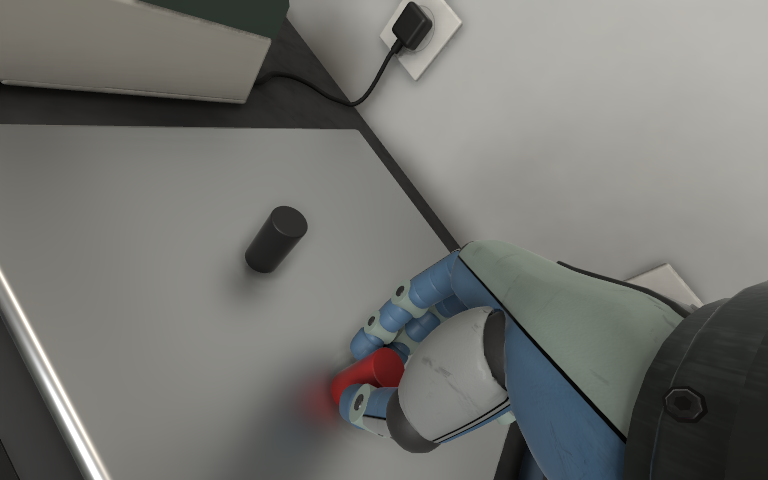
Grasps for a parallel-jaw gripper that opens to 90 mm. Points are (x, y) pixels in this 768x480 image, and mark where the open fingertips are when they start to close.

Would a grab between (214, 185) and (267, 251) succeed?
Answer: No

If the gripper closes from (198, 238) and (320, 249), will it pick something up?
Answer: Yes

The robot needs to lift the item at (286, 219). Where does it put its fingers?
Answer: [[236, 219], [294, 284]]

